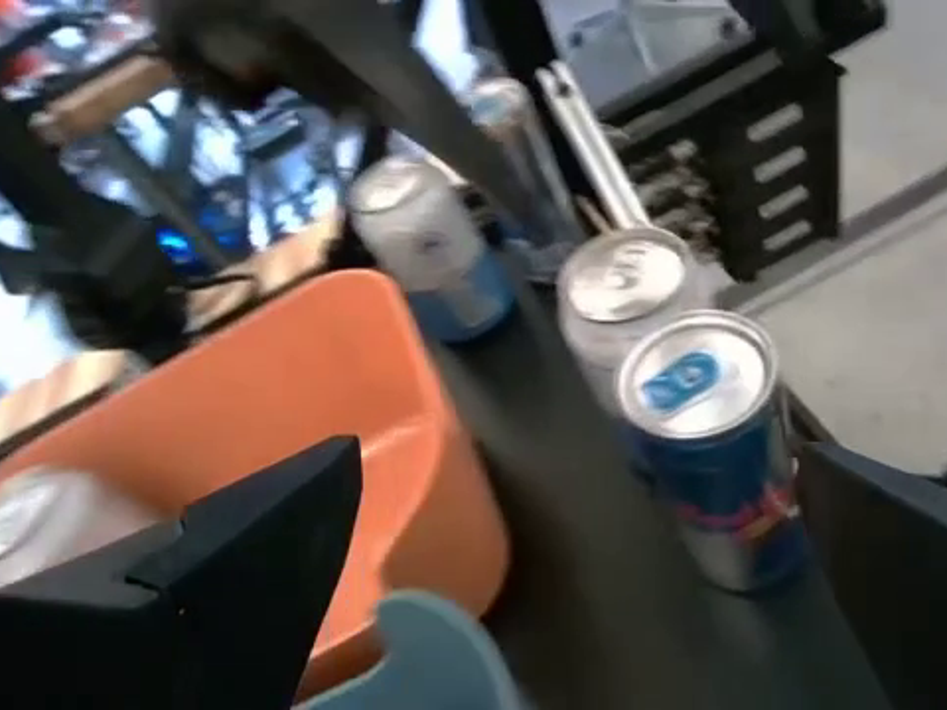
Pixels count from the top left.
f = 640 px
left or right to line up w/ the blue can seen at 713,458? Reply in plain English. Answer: For the blue can seen at 713,458, it's right.
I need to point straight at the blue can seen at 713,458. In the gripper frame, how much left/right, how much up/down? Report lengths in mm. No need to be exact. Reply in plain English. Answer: Go 47mm to the right and 39mm down.
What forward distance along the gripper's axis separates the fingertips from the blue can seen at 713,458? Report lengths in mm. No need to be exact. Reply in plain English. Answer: 78mm.
